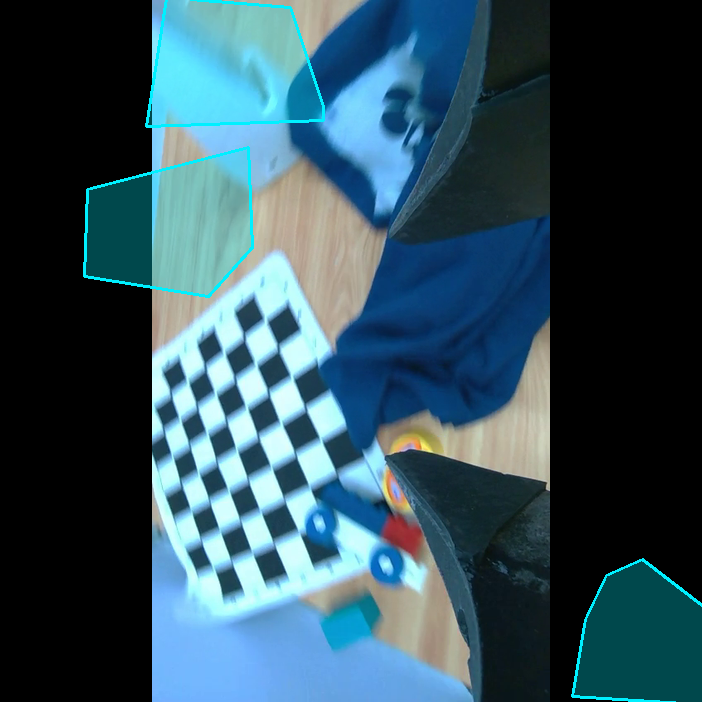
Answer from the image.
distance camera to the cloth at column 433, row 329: 28.2 cm.
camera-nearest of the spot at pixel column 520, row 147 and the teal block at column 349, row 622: The spot at pixel column 520, row 147.
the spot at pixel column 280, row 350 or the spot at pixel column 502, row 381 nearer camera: The spot at pixel column 502, row 381.
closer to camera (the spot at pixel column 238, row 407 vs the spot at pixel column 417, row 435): The spot at pixel column 417, row 435.
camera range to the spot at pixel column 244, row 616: 40.4 cm.
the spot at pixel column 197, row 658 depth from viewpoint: 35.2 cm.
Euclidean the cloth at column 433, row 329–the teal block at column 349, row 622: 27.5 cm.
